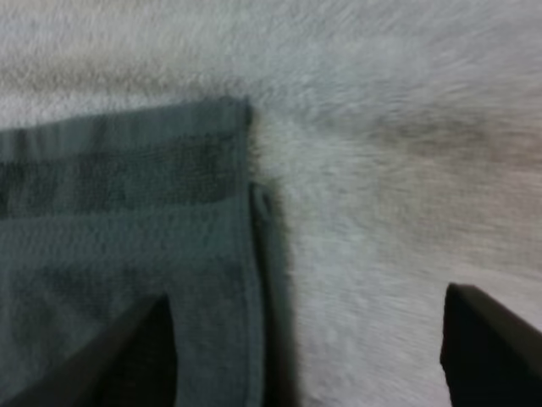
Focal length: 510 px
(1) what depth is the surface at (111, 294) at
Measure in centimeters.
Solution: ~25.1 centimeters
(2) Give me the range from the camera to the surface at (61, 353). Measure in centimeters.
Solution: ~26.6 centimeters
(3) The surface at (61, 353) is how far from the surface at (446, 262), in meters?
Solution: ~0.196 meters
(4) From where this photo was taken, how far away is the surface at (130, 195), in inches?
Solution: ~9.8 inches
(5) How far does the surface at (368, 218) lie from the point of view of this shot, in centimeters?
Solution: ~19.9 centimeters
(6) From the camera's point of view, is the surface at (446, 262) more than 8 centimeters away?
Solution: Yes
